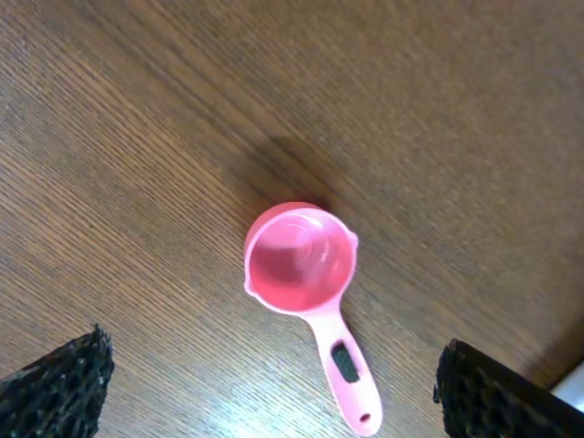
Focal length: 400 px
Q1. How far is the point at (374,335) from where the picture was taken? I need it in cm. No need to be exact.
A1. 20 cm.

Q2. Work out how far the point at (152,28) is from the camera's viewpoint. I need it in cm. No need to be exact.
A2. 15 cm.

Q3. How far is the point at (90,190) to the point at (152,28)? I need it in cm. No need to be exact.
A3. 7 cm.

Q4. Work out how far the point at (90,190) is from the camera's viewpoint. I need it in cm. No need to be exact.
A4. 16 cm.

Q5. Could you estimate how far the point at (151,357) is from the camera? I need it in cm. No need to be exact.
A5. 18 cm.

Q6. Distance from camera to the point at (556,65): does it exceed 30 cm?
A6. No.

